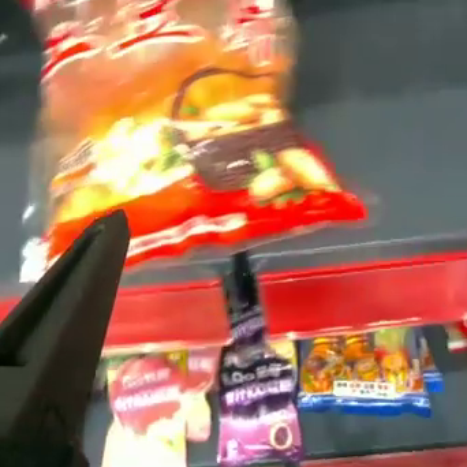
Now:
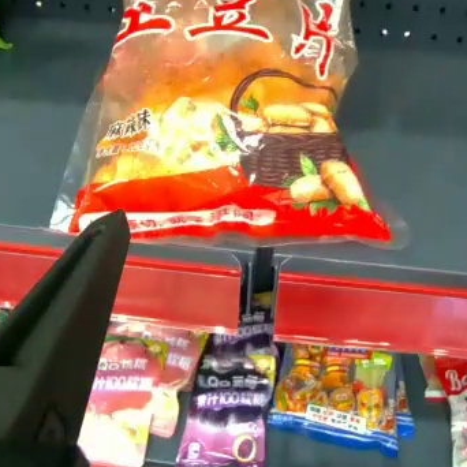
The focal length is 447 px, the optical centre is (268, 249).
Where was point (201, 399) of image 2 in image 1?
[229, 397]
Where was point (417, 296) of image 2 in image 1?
[403, 270]
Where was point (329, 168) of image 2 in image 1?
[287, 158]
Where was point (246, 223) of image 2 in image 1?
[215, 231]
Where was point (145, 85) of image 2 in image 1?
[84, 113]
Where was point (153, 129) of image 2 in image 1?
[100, 157]
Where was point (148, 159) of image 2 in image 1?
[102, 188]
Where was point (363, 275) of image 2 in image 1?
[345, 259]
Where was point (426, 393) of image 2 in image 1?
[449, 345]
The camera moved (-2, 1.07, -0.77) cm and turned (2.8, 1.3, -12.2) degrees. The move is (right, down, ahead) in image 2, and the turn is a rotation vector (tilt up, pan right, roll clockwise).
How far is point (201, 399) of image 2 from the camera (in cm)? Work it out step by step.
In image 1: (229, 397)
Lens distortion: small
With the camera's turn undone = (229, 397) rotated by (-2.8, -1.3, 12.2) degrees = (185, 409)
Parallax in x = 185 - 201 = -16 px
Pixels from centre = 185 - 268 = -83 px
Depth = (focal length × move right - pixels from centre × move ahead) / parallax = (447 × (-2) - (-83) × (-0.77)) / (-16) = (-894 - 63.91) / (-16) = -957.91 / (-16) = 59.9 cm
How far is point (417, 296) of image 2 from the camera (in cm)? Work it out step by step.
In image 1: (403, 270)
Lens distortion: small
With the camera's turn undone = (403, 270) rotated by (-2.8, -1.3, 12.2) degrees = (383, 319)
Parallax in x = 383 - 417 = -34 px
Pixels from centre = 383 - 268 = 115 px
Depth = (focal length × move right - pixels from centre × move ahead) / parallax = (447 × (-2) - 115 × (-0.77)) / (-34) = (-894 - (-88.55)) / (-34) = -805.45 / (-34) = 23.7 cm
